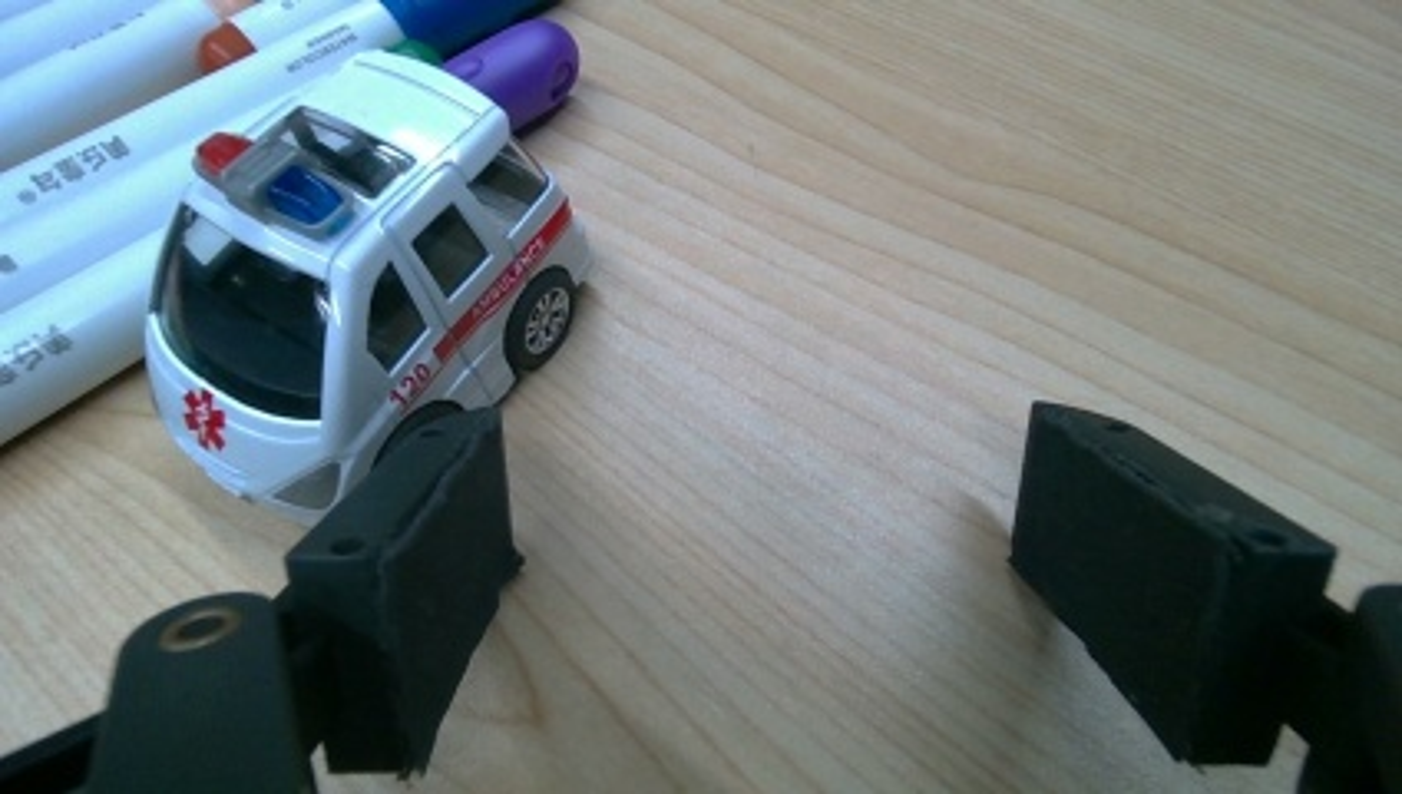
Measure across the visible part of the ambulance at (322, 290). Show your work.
Actual size: about 6.0 cm
Edge pixels: (157, 396), (531, 158)
Size in the image = sqrt((531 - 157)^2 + (396 - 158)^2) = 443 px
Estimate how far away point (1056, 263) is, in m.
0.131
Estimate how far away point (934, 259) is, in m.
0.132
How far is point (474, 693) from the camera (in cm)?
9.5
